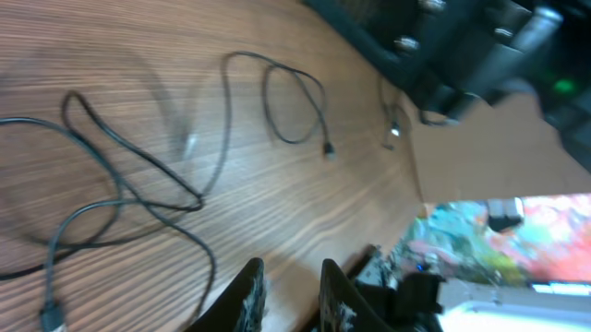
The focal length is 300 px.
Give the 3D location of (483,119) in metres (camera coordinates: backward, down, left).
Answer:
(-0.785, -0.125, -0.494)

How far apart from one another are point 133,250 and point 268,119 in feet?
0.759

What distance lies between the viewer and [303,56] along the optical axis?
49.7cm

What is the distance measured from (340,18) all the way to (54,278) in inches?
10.28

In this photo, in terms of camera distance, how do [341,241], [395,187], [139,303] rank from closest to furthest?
1. [139,303]
2. [341,241]
3. [395,187]

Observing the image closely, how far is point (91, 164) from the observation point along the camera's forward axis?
243 mm

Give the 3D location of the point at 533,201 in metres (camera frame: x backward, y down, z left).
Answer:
(-1.713, 0.201, -1.371)

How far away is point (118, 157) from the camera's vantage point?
260 mm

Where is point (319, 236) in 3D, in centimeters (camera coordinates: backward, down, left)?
(-48.0, 11.2, -3.8)

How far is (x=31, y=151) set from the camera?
0.704ft

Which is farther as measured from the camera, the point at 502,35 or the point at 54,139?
the point at 54,139

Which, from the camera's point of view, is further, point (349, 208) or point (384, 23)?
point (349, 208)

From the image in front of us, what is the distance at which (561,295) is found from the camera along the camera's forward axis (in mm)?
336

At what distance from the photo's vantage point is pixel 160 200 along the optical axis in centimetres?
28.4

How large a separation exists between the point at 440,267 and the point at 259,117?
2.212m

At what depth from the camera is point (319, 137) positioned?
50.8cm

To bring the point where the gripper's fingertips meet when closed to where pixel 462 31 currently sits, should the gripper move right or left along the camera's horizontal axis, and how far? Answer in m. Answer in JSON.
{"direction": "right", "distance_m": 0.088}

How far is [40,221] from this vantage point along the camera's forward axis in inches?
8.42

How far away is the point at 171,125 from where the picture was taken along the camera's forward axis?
301 millimetres

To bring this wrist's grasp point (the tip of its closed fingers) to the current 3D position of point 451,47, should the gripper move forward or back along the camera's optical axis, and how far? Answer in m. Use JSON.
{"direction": "forward", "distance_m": 0.065}

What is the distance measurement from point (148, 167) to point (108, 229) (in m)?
0.063

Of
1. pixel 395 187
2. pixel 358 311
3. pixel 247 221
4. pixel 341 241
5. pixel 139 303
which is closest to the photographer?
pixel 358 311

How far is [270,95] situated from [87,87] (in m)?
0.226

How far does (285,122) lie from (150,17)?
0.214 meters

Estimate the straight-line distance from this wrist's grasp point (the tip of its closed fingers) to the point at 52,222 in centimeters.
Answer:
21.8

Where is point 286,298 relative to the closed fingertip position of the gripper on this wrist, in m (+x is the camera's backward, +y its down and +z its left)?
(-0.310, 0.145, 0.012)
